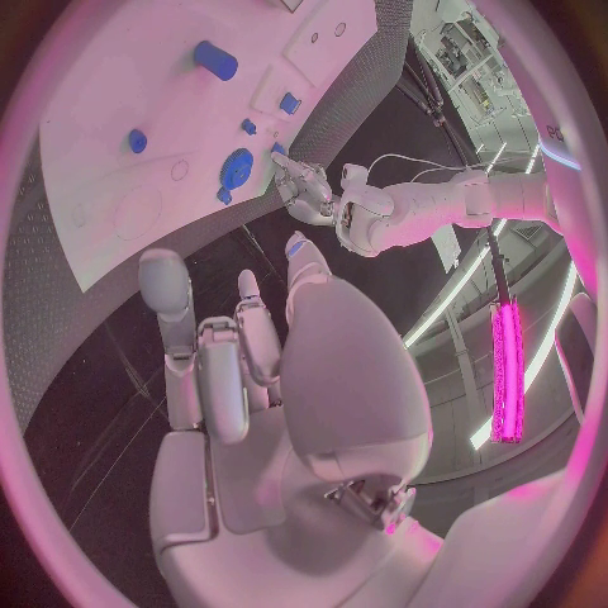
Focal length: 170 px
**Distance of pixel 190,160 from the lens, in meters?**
0.156 m.

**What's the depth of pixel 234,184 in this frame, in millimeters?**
242 mm, roughly.

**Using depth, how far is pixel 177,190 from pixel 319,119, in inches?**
13.3 in or so.

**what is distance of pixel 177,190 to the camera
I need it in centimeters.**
Its depth is about 17.2 cm.

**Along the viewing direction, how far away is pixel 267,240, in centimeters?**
Around 111.0 cm.

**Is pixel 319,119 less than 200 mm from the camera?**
no

